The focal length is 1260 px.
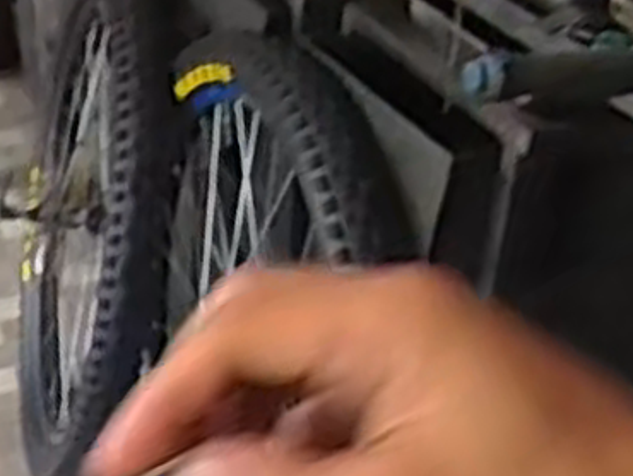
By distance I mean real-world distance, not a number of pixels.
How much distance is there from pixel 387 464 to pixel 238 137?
1.05 metres

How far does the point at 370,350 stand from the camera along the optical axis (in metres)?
0.31

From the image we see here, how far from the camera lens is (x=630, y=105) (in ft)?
2.71

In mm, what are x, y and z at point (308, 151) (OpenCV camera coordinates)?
(-7, -77, 1115)

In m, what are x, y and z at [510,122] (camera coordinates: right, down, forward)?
(0.163, -0.097, 1.046)

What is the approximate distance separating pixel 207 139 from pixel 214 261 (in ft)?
0.45

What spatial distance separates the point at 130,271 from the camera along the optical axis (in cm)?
137.9

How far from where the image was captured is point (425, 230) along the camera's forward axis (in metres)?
1.09

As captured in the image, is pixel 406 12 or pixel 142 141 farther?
pixel 142 141

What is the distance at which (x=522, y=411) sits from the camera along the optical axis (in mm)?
310

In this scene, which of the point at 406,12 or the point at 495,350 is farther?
the point at 406,12

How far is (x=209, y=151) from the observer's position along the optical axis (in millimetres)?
1422

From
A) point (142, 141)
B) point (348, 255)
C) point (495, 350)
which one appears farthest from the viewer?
point (142, 141)

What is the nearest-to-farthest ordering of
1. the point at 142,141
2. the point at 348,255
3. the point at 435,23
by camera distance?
the point at 348,255
the point at 435,23
the point at 142,141

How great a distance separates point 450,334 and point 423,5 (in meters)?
0.90

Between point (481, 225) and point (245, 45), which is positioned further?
point (245, 45)

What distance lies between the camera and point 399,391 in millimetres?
309

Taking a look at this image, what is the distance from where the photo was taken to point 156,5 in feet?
5.19

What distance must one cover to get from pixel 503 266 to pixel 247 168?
1.175 feet

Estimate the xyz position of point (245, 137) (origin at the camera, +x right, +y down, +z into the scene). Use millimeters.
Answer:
(-75, -106, 1336)

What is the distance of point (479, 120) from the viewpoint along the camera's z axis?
107.9 cm

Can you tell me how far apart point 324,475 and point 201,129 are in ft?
3.69
